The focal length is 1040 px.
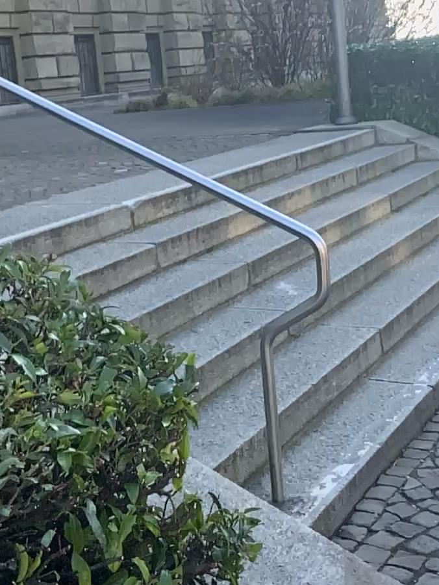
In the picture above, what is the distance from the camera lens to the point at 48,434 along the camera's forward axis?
2116 millimetres

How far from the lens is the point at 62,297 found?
261 centimetres

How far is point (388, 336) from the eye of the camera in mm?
5016

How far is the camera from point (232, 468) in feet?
11.6

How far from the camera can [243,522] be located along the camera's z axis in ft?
8.59

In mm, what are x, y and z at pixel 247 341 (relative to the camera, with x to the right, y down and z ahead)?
(117, 200, 4363)

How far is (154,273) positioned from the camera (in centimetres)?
481

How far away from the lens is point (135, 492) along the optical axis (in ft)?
7.52

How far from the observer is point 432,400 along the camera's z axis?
447 cm

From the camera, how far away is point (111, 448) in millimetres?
2273
